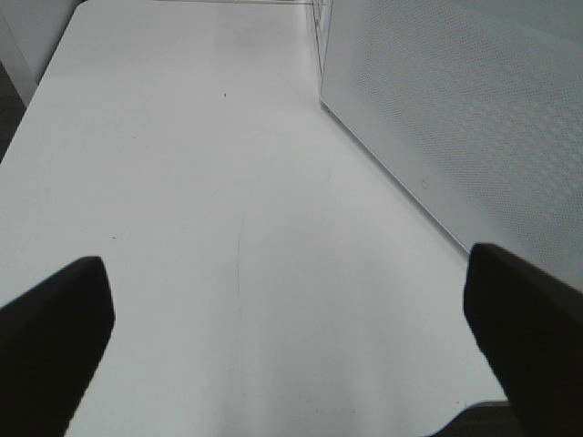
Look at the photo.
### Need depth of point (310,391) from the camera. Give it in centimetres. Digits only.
34.6

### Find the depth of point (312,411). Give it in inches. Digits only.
13.3

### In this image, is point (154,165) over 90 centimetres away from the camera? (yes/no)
No

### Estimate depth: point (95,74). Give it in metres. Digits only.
0.564

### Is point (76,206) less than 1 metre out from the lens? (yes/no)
Yes

